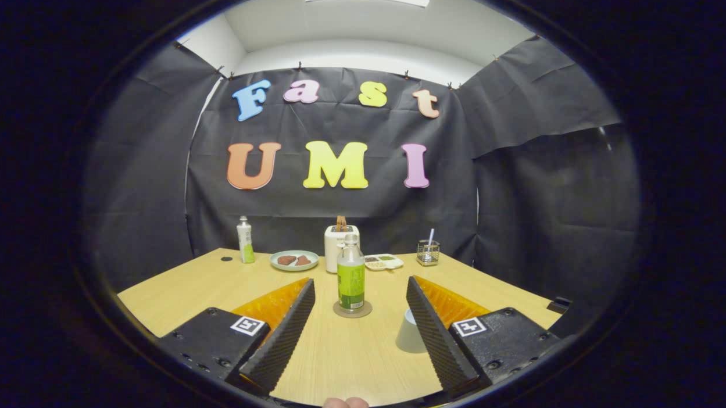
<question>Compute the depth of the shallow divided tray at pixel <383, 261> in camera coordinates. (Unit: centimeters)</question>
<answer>72.4</answer>
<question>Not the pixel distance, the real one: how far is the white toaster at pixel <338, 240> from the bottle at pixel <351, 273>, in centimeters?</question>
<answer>25.6</answer>
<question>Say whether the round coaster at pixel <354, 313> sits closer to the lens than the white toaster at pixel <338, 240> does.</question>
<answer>yes</answer>
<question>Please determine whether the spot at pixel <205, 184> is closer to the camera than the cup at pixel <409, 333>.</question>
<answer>no</answer>
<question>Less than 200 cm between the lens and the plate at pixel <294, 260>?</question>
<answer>yes</answer>
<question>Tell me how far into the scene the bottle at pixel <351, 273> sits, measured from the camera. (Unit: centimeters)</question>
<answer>36.6</answer>
